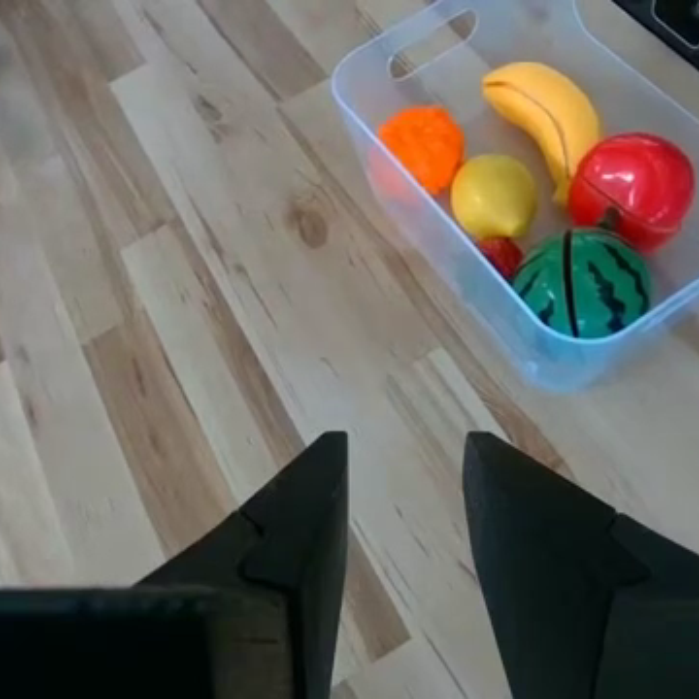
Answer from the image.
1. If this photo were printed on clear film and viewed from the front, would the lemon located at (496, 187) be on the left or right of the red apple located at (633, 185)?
left
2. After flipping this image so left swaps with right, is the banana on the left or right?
left
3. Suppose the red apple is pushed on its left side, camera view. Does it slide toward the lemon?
no
